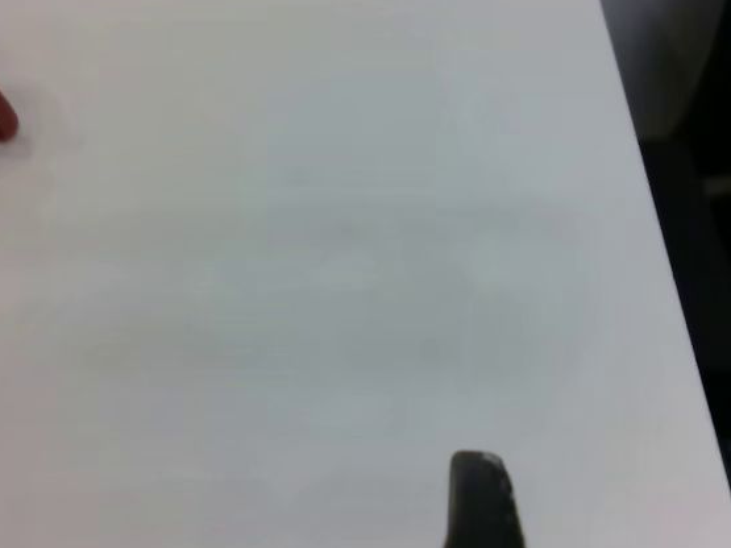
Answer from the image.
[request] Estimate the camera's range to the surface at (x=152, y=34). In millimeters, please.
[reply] 620 mm.
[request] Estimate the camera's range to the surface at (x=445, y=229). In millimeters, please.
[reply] 547 mm.
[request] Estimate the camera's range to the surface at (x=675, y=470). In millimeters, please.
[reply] 475 mm.
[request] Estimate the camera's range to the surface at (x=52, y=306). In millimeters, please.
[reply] 512 mm.
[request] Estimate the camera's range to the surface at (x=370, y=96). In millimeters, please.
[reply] 598 mm.
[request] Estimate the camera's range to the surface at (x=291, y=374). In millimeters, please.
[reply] 495 mm.
